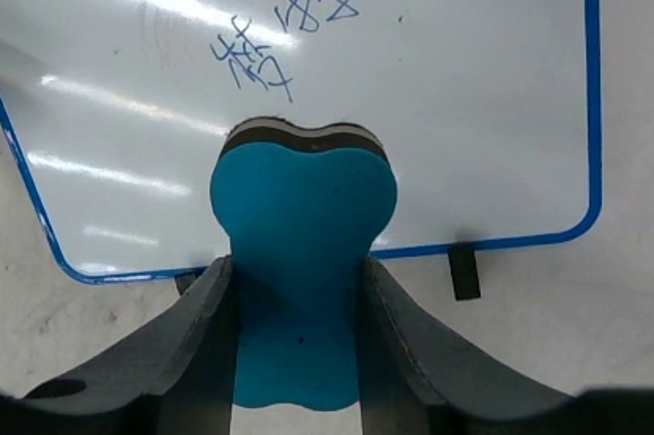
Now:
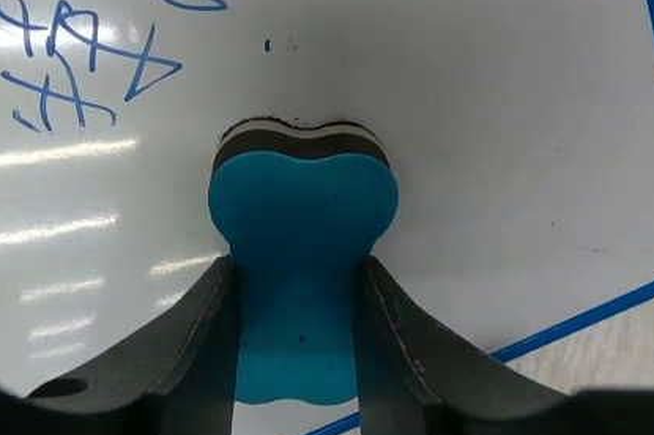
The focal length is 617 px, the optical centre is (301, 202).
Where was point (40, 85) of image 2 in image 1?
[290, 0]
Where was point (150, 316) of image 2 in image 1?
hidden
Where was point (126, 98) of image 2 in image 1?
[325, 21]
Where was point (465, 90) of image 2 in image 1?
[486, 79]
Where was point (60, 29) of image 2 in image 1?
out of view
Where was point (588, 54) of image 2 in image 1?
[554, 84]
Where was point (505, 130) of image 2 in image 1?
[500, 110]
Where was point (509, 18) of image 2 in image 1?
[518, 49]
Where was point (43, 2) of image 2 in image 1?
out of view
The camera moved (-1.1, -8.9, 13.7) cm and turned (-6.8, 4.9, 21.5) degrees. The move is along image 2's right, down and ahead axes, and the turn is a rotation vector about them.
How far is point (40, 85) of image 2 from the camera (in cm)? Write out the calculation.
In image 1: (290, 0)
Lens distortion: small
With the camera's turn undone = (290, 0) rotated by (6.8, -4.9, -21.5) degrees = (145, -56)
Parallax in y = -56 - 85 = -141 px
Pixels from centre = -56 - 202 = -258 px
Depth = (focal length × move down - pixels from centre × move ahead) / parallax = (617 × (-8.9) - (-258) × 13.7) / (-141) = (-5491.3 - (-3534.6)) / (-141) = -1956.7 / (-141) = 13.9 cm
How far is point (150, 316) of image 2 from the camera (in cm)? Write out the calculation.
In image 1: hidden, so can't triangulate
Depth ≈ 18.0 cm
